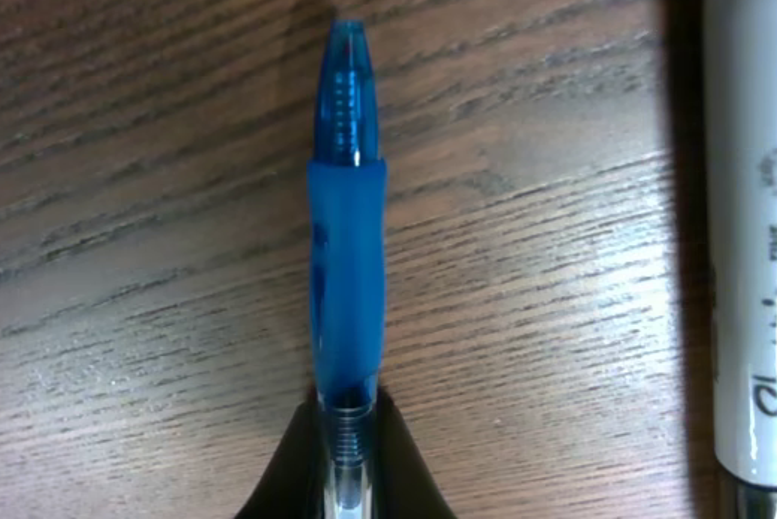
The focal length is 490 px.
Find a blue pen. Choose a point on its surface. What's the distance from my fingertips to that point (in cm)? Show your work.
Where the fingertips would meet: at (348, 426), depth ≈ 9.5 cm
Blue pen: at (345, 168), depth ≈ 6.7 cm
Forward = object depth − fingertip depth = 6.7 − 9.5 = -2.8 cm
Right of the fingertips ≈ 0.0 cm
Down from the fingertips ≈ -4.6 cm
Distance = √(forward² + right² + down²) = √((-2.8)² + 0.0² + (-4.6)²) = 5.4 cm
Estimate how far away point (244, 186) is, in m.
0.07
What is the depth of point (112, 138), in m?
0.07
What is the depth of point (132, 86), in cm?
6.9
